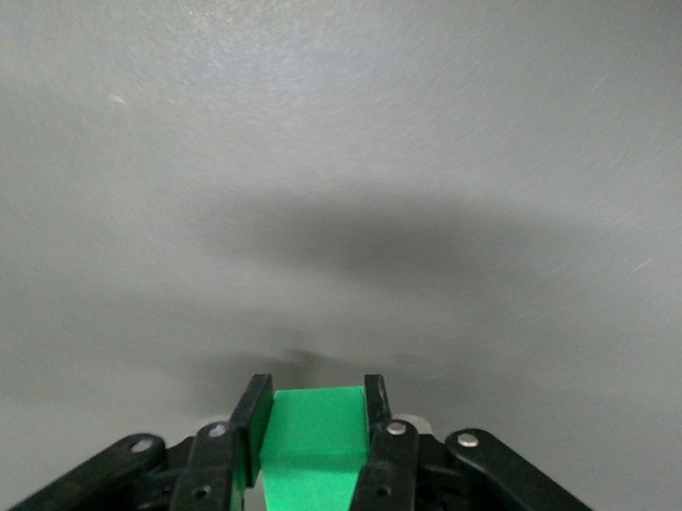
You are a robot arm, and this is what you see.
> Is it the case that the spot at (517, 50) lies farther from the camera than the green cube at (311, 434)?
Yes.
